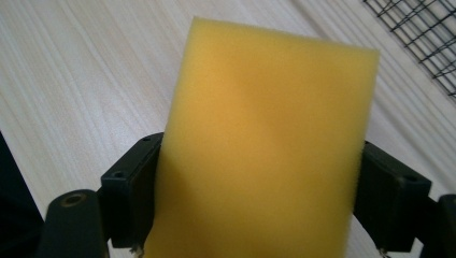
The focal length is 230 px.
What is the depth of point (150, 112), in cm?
15.6
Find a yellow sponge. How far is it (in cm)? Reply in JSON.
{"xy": [269, 141], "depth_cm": 7.8}
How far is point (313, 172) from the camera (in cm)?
7.7
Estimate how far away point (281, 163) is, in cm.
7.8
